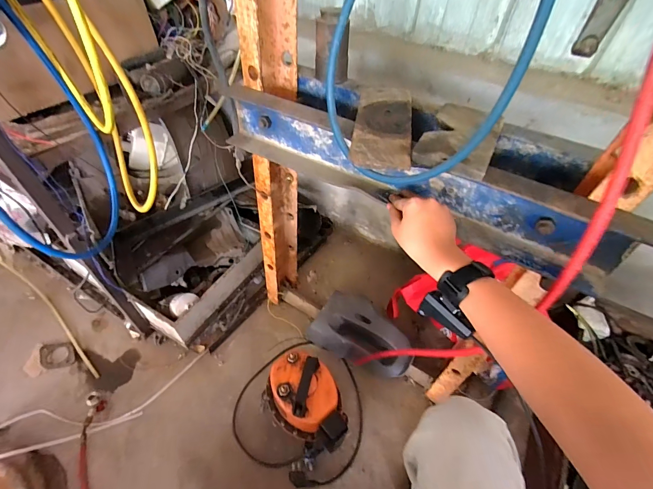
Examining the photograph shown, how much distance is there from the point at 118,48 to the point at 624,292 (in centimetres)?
142.0

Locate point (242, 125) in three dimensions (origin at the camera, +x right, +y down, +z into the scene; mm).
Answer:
(-165, -234, 638)

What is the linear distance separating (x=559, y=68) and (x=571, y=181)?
1.725ft

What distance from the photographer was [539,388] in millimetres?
291

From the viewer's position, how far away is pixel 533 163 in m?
0.49

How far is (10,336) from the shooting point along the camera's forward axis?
0.95 meters

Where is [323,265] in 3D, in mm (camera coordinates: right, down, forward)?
(-10, 77, 1192)

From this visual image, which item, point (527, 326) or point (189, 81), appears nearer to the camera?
point (527, 326)

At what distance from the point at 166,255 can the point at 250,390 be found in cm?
43.4

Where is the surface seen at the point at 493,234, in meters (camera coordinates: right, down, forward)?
(0.242, -0.015, 0.470)

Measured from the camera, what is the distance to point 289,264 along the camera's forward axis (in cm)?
107.0

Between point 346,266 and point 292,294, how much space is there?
0.751 ft

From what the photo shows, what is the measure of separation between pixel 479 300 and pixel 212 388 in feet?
2.61

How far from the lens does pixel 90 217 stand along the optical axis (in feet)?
3.31

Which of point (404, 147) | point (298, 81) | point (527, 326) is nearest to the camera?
point (527, 326)

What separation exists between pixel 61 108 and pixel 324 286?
849 millimetres

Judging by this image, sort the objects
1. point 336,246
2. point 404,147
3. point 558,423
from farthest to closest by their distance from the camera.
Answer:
1. point 336,246
2. point 404,147
3. point 558,423

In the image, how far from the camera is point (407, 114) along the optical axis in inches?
20.08

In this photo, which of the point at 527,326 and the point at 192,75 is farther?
the point at 192,75

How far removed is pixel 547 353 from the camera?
0.29 meters

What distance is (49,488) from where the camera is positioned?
0.69m

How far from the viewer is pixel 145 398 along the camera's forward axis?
0.87 metres

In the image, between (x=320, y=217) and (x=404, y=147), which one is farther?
(x=320, y=217)
